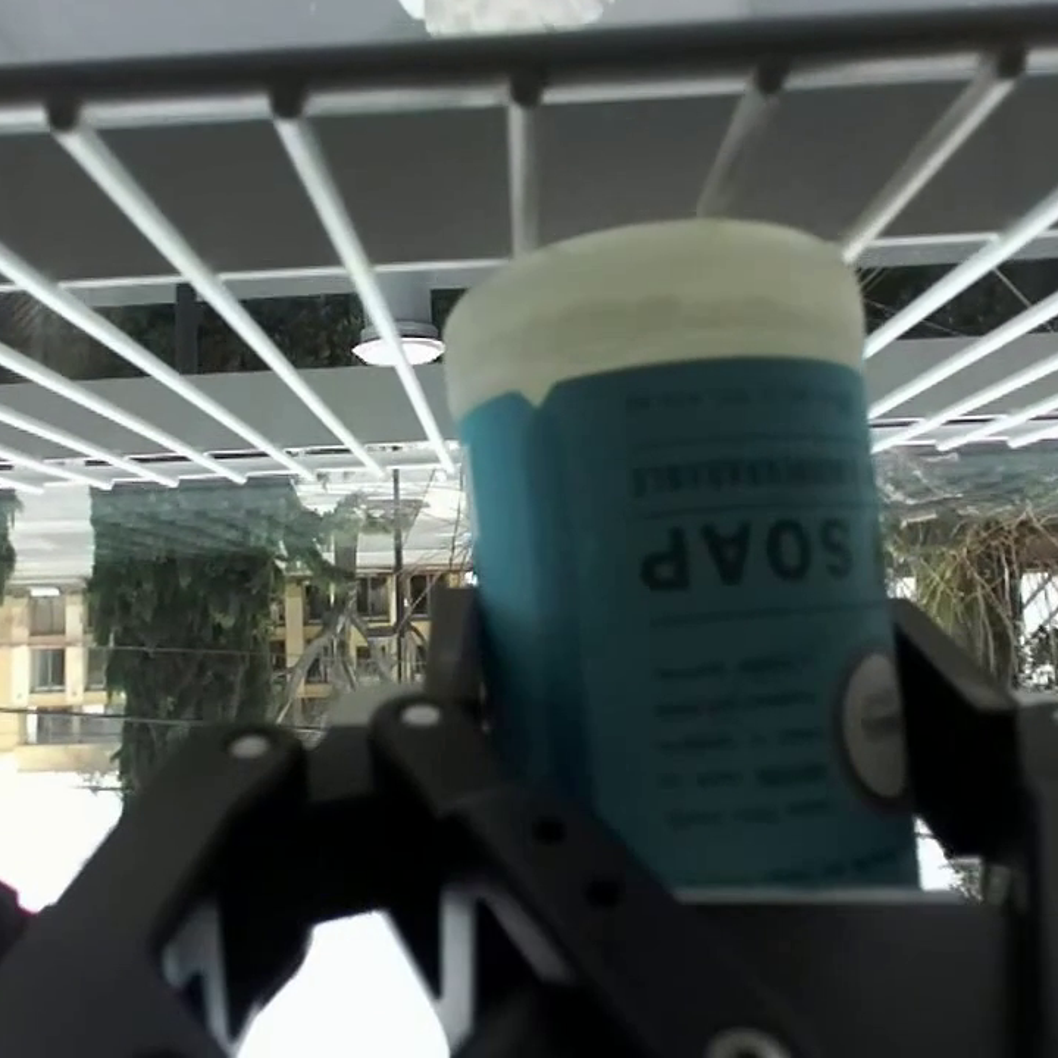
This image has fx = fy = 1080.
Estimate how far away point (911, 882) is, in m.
0.132
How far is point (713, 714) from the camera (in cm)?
12.9
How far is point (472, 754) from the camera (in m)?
0.113
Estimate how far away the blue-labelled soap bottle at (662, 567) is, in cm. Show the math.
True size ≈ 5.3 cm
Endpoints: (480, 586), (880, 546)
Apparent size = sqrt((880 - 480)^2 + (586 - 546)^2) = 402 px
Distance = focal length * true size / apparent size = 1080 * 5.3 / 402 = 14.2 cm
